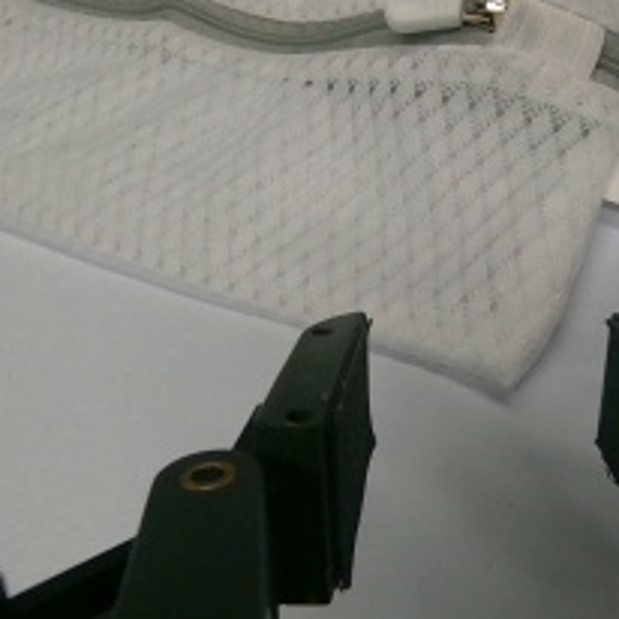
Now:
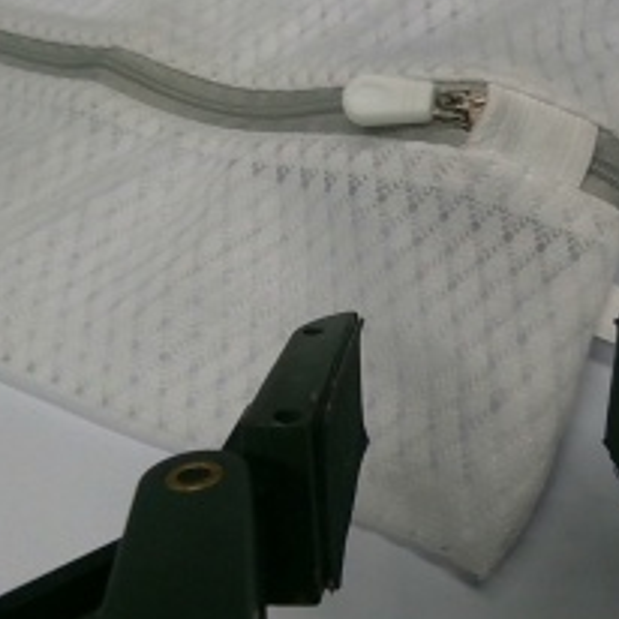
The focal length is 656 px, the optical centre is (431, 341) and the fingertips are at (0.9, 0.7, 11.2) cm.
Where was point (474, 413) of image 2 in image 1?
[500, 259]
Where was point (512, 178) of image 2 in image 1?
[530, 70]
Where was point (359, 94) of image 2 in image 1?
[398, 4]
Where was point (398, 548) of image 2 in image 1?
[432, 375]
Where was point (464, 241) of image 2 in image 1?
[489, 125]
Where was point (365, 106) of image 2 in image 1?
[403, 13]
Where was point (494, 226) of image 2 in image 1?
[516, 112]
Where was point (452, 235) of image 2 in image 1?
[479, 121]
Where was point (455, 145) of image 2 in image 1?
[481, 44]
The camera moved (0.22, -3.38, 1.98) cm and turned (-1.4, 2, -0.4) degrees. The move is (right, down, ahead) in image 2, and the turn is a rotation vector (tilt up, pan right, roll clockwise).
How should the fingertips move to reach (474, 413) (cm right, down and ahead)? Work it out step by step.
Match in image 1: (500, 259)
Lens distortion: small
With the camera's turn undone = (500, 259) rotated by (1.4, -2, 0.4) degrees = (478, 243)
Shift in y = 243 - 413 = -170 px
Pixels from centre = 243 - 341 = -98 px
Depth = (focal length × move down - pixels from centre × move ahead) / shift = (656 × (-3.38) - (-98) × 1.98) / (-170) = (-2217.28 - (-194.04)) / (-170) = -2023.24 / (-170) = 11.9 cm
Right of the camera = (x - centre x) × depth / focal length = (474 - 431) × 11.9 / 656 = 0.8 cm
Down from the camera = (y - centre y) × depth / focal length = (413 - 341) × 11.9 / 656 = 1.3 cm
Offset = (right, down, depth) - fingertips = (0.8, 1.3, 11.9) - (0.9, 0.7, 11.2) = (-0.1, 0.6, 0.7) cm
Between the fingers? yes
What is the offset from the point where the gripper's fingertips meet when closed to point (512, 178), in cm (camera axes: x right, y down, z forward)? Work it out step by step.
Match in image 1: (530, 70)
Lens distortion: small
With the camera's turn undone = (530, 70) rotated by (1.4, -2, 0.4) degrees = (510, 53)
Shift in y = 53 - 178 = -125 px
Pixels from centre = 53 - 341 = -288 px
Depth = (focal length × move down - pixels from centre × move ahead) / shift = (656 × (-3.38) - (-288) × 1.98) / (-125) = (-2217.28 - (-570.24)) / (-125) = -1647.04 / (-125) = 13.2 cm
Right of the camera = (x - centre x) × depth / focal length = (512 - 431) × 13.2 / 656 = 1.6 cm
Down from the camera = (y - centre y) × depth / focal length = (178 - 341) × 13.2 / 656 = -3.3 cm
Offset = (right, down, depth) - fingertips = (1.6, -3.3, 13.2) - (0.9, 0.7, 11.2) = (0.7, -4.0, 2.0) cm
Between the fingers? no
